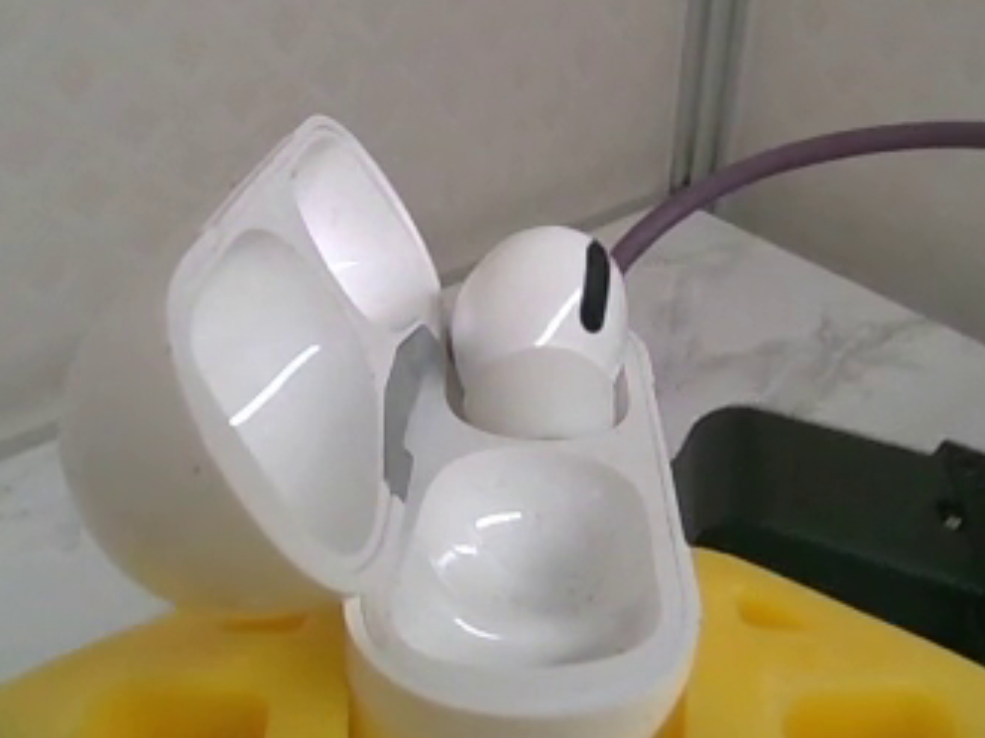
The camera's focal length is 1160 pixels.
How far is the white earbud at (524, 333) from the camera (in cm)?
9.9
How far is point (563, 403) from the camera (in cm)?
9.2
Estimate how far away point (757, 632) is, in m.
0.07
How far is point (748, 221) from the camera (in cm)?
97.3
